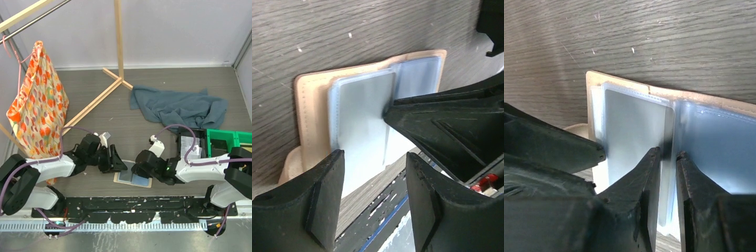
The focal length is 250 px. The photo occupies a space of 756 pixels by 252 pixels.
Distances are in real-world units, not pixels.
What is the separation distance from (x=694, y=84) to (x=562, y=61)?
0.360 feet

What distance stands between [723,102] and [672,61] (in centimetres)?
3.6

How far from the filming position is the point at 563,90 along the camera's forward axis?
209 mm

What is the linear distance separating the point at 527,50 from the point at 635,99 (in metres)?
0.119

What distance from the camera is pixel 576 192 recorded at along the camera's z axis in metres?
0.137

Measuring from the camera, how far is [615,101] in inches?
6.67

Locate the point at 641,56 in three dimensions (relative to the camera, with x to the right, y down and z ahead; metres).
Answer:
(0.007, -0.041, 0.148)

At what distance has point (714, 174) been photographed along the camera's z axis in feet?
0.429

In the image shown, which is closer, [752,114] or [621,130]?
[752,114]

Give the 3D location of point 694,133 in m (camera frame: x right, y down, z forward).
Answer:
(0.036, 0.004, 0.135)

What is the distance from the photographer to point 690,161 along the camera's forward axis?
0.120m

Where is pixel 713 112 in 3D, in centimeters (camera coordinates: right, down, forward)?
(4.3, -0.7, 12.5)

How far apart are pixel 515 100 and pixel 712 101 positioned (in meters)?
0.208

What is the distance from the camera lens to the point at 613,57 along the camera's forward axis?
163mm

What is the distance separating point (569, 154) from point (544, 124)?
0.085 ft

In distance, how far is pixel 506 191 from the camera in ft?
0.440

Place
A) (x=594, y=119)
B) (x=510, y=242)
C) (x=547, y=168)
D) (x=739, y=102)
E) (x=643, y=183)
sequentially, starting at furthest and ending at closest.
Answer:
1. (x=594, y=119)
2. (x=547, y=168)
3. (x=739, y=102)
4. (x=643, y=183)
5. (x=510, y=242)

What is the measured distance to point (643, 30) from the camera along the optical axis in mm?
141

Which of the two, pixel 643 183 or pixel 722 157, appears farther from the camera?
pixel 722 157

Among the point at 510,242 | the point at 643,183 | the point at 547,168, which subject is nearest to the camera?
the point at 510,242

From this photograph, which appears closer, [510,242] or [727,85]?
[510,242]

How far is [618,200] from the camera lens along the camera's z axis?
0.077 m

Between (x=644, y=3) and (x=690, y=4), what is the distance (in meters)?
0.028
